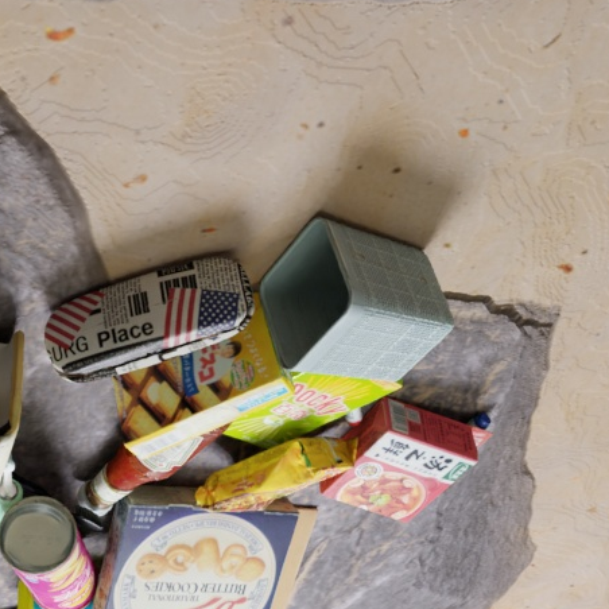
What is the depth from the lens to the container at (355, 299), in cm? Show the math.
Opposite edges: (259, 297), (445, 297)
Real size across the line of sight ≈ 14.1 cm
Size in pixels = 445 - 259 = 186 px
Focal length ≈ 1240 px
Distance from the camera = focal length * real size / size in pixels = 1240 * 14.1 / 186 = 94.0 cm
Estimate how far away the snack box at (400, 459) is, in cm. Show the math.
Opposite edges: (351, 431), (469, 471)
Real size across the line of sight ≈ 11.8 cm
Size in pixels = sqrt((469 - 351)^2 + (471 - 431)^2) = 125 px
Distance from the camera = focal length * real size / size in pixels = 1240 * 11.8 / 125 = 117.1 cm
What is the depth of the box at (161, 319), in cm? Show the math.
Opposite edges: (46, 351), (250, 287)
Real size across the line of sight ≈ 16.1 cm
Size in pixels = sqrt((250 - 46)^2 + (351 - 287)^2) = 214 px
Distance from the camera = focal length * real size / size in pixels = 1240 * 16.1 / 214 = 93.3 cm
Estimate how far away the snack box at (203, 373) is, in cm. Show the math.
Opposite edges: (121, 430), (272, 345)
Real size across the line of sight ≈ 13.7 cm
Size in pixels = sqrt((272 - 121)^2 + (430 - 345)^2) = 173 px
Distance from the camera = focal length * real size / size in pixels = 1240 * 13.7 / 173 = 98.2 cm
